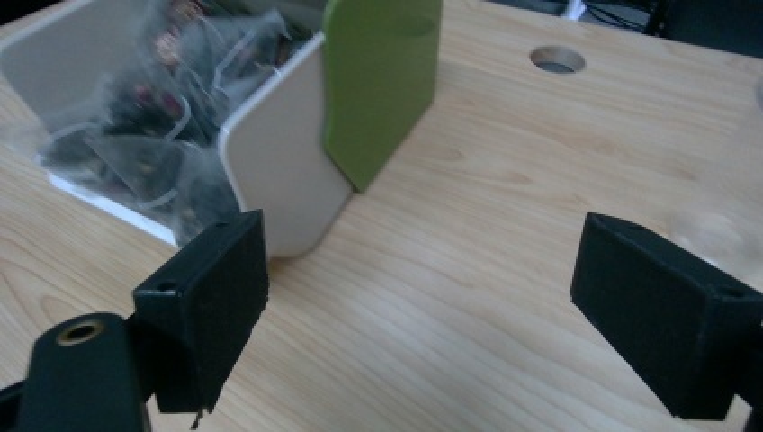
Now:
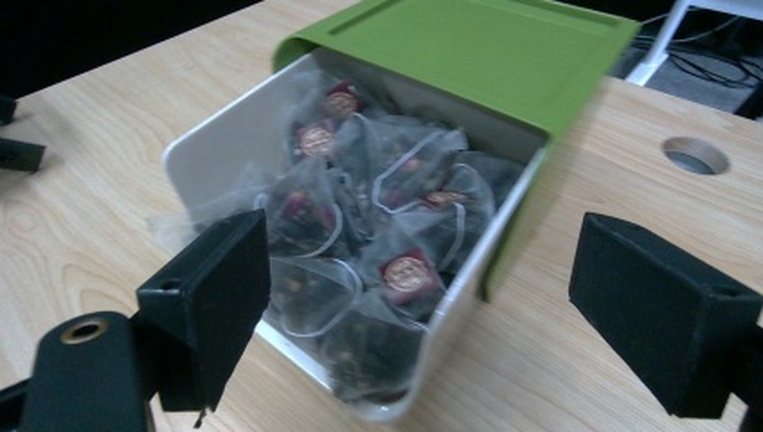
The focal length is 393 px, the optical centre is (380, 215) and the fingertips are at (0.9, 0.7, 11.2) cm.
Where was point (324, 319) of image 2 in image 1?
[168, 186]
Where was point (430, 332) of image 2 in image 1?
[221, 140]
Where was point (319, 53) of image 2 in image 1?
out of view
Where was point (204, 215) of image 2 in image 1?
[60, 124]
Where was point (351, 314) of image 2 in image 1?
[191, 177]
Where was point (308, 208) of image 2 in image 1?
[153, 99]
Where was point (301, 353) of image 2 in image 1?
[155, 224]
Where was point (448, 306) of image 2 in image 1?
[240, 118]
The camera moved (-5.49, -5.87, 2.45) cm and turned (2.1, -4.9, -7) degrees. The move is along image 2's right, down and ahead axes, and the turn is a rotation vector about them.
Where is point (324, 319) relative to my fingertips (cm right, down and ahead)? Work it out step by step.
Same point in image 1: (168, 186)
Lens distortion: small
Without the rotation = (168, 186) rotated by (-2.1, 4.9, 7) degrees = (214, 179)
Parallax in y = 179 - 319 = -140 px
Pixels from centre = 179 - 215 = -36 px
Depth = (focal length * move down - pixels from centre * move ahead) / parallax = (393 * (-5.87) - (-36) * 2.45) / (-140) = (-2306.91 - (-88.2)) / (-140) = -2218.71 / (-140) = 15.8 cm
Right of the camera = (x - centre x) * depth / focal length = (324 - 380) * 15.8 / 393 = -2.3 cm
Down from the camera = (y - centre y) * depth / focal length = (319 - 215) * 15.8 / 393 = 4.2 cm
Offset = (right, down, depth) - fingertips = (-2.3, 4.2, 15.8) - (0.9, 0.7, 11.2) = (-3.2, 3.5, 4.6) cm
Between the fingers? no
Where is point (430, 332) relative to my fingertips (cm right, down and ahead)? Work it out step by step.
Same point in image 1: (221, 140)
Lens distortion: small
Without the rotation = (221, 140) rotated by (-2.1, 4.9, 7) degrees = (269, 141)
Parallax in y = 141 - 332 = -191 px
Pixels from centre = 141 - 215 = -74 px
Depth = (focal length * move down - pixels from centre * move ahead) / parallax = (393 * (-5.87) - (-74) * 2.45) / (-191) = (-2306.91 - (-181.3)) / (-191) = -2125.61 / (-191) = 11.1 cm
Right of the camera = (x - centre x) * depth / focal length = (430 - 380) * 11.1 / 393 = 1.4 cm
Down from the camera = (y - centre y) * depth / focal length = (332 - 215) * 11.1 / 393 = 3.3 cm
Offset = (right, down, depth) - fingertips = (1.4, 3.3, 11.1) - (0.9, 0.7, 11.2) = (0.5, 2.6, -0.1) cm
Between the fingers? no
